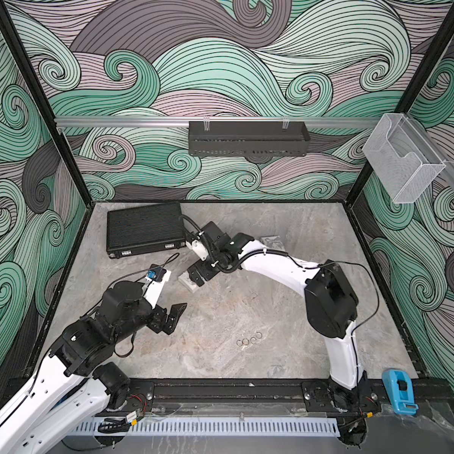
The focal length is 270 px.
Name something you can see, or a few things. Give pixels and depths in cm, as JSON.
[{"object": "black ribbed briefcase", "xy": [131, 232], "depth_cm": 105.0}, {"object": "black base rail", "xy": [316, 392], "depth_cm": 74.8}]
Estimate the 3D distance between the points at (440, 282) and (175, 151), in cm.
97.3
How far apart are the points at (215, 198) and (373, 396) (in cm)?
89.0
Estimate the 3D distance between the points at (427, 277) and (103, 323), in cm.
94.1
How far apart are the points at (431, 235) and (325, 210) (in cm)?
41.8
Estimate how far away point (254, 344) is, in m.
0.845
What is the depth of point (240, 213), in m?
1.200
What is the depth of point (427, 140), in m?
0.819
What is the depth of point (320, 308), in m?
0.504
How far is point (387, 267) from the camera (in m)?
1.035
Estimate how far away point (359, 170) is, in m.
1.154
